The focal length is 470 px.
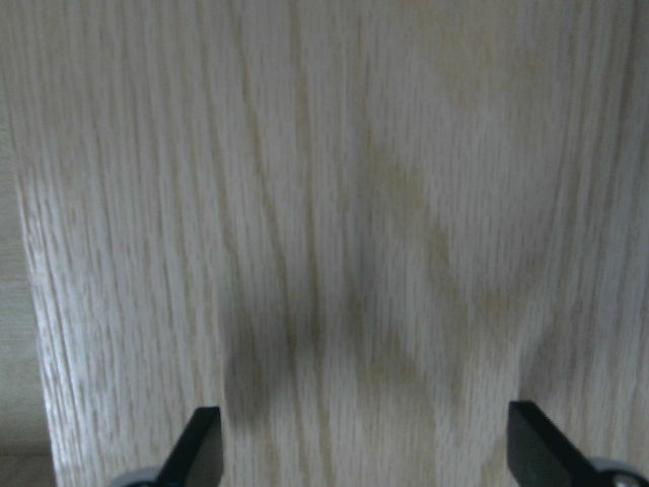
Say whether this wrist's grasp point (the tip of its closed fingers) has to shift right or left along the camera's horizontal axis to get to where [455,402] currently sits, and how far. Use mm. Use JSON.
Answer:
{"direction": "right", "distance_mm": 36}

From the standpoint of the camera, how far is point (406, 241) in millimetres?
162

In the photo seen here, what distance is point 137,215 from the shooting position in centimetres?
15.9

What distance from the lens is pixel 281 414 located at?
0.172 meters

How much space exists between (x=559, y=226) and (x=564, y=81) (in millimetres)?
48

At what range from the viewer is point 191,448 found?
0.120m

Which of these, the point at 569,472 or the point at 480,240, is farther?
the point at 480,240

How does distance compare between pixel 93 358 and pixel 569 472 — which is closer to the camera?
pixel 569 472

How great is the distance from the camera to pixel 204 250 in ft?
0.528

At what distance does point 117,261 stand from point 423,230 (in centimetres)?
10.6

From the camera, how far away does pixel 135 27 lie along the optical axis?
148 millimetres

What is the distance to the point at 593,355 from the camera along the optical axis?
17.0cm

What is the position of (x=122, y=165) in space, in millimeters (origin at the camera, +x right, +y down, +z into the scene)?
(-67, -26, 156)

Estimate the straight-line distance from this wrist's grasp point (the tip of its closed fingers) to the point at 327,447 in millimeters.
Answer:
25

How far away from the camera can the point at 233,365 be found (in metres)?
0.168

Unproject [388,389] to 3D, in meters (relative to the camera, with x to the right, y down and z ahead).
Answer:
(0.023, 0.052, 0.172)

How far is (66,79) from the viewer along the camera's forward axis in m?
0.151

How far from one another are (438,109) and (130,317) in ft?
0.416

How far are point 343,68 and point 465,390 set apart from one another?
12.1 cm

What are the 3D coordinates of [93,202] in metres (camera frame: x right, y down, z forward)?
(-0.078, -0.014, 0.157)

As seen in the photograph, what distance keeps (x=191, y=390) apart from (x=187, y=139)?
8.8cm

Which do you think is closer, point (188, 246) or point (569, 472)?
point (569, 472)

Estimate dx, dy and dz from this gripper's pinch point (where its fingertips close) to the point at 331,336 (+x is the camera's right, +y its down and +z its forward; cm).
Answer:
(-1.0, -2.5, 0.7)
